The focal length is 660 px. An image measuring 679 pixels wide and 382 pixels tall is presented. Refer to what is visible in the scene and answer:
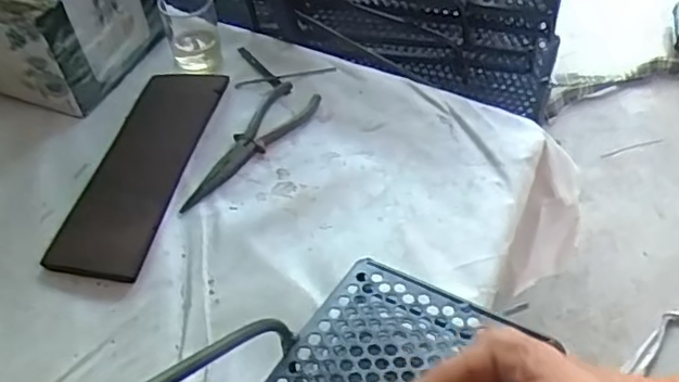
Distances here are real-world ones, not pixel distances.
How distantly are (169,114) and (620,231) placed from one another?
947 millimetres

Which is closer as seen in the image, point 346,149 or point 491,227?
point 491,227

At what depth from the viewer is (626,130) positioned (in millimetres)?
1457

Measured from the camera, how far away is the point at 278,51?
75.2 centimetres

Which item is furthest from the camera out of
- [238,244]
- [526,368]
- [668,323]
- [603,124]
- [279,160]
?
[603,124]

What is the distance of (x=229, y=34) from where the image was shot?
762mm

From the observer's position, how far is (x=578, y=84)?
1.560m

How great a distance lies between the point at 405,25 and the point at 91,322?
19.70 inches

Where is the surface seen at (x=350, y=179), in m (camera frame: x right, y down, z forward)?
(0.011, -0.011, 0.617)

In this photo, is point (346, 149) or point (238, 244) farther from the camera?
point (346, 149)

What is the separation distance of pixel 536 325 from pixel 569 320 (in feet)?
0.186

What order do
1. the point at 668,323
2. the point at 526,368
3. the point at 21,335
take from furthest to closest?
1. the point at 668,323
2. the point at 21,335
3. the point at 526,368

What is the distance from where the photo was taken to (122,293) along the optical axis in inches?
21.16

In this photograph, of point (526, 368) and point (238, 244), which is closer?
point (526, 368)

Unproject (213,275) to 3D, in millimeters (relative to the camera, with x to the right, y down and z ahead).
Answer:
(-105, 70, 547)

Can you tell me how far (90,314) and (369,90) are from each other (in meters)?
0.354

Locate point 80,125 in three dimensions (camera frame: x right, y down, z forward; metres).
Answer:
(-0.271, -0.069, 0.690)

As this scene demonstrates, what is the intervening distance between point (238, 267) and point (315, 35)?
0.404 m

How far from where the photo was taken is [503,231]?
569 mm

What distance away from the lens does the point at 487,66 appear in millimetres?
820

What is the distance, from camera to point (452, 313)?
0.428m

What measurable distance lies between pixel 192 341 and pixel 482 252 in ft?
0.809

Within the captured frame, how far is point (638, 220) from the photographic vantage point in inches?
50.74
